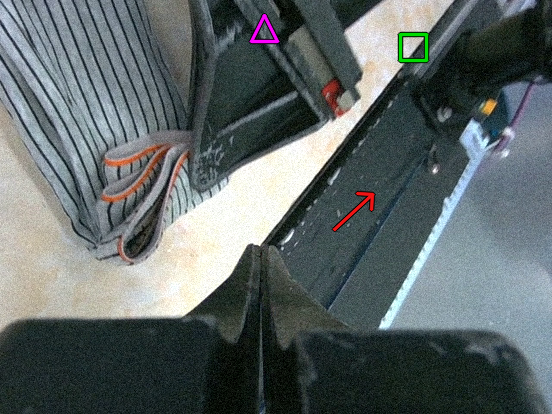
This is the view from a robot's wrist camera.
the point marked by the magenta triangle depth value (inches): 5.6
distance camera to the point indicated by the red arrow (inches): 12.2
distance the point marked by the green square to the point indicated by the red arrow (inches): 6.1
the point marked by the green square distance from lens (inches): 13.9
